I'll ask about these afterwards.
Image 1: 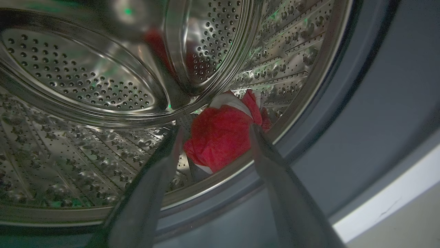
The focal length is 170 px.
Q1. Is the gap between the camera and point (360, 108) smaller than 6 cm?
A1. Nope

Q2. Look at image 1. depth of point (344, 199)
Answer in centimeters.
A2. 14.2 cm

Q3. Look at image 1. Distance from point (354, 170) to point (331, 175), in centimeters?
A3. 1.9 cm

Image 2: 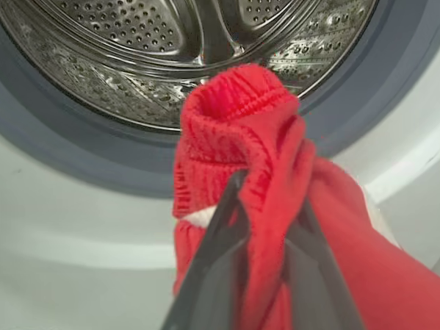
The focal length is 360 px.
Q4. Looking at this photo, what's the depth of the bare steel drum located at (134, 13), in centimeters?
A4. 61.5 cm

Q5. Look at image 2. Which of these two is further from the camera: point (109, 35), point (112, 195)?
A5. Point (109, 35)

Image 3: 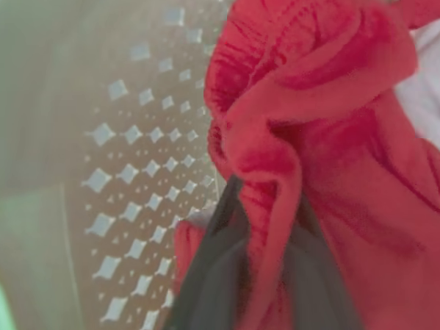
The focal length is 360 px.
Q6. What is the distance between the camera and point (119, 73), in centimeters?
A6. 10.4 cm

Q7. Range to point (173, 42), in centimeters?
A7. 10.8 cm

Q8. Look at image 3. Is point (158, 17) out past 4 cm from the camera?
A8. Yep

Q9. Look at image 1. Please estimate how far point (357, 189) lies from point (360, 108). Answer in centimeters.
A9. 6.8 cm

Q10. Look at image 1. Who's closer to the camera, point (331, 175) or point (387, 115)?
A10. Point (387, 115)

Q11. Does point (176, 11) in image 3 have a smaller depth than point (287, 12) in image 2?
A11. Yep

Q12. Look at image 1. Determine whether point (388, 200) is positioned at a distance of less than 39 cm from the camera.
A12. Yep

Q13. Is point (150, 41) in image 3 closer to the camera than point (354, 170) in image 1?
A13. Yep

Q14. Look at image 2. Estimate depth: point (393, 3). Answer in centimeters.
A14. 27.1 cm

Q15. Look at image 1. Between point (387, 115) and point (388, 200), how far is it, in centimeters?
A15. 12.4 cm

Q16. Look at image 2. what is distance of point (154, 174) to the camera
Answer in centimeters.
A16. 31.7 cm

